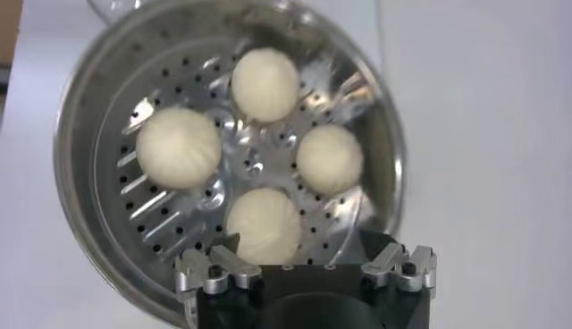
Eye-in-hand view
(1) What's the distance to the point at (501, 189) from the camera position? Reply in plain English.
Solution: I'd estimate 56.7 centimeters.
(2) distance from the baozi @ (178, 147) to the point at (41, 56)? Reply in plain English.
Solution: Just about 31.6 centimeters.
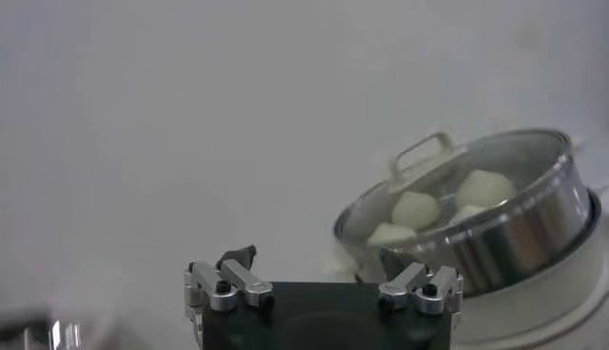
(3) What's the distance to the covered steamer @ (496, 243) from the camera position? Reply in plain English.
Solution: I'd estimate 31.5 centimeters.
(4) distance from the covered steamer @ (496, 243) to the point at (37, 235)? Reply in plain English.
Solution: Just about 79.6 centimeters.
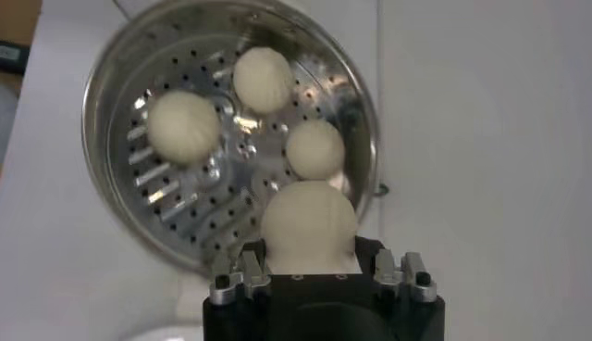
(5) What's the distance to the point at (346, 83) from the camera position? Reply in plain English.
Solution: I'd estimate 36.9 centimeters.
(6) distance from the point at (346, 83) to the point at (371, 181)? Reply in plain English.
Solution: Just about 12.2 centimeters.
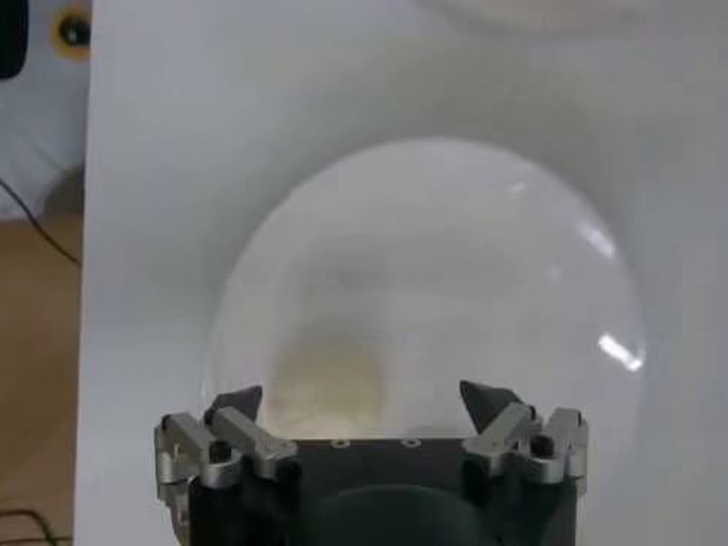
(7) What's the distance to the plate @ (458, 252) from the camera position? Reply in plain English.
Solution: I'd estimate 35.0 centimeters.
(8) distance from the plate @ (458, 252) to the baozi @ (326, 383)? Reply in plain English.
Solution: Just about 13.0 centimeters.
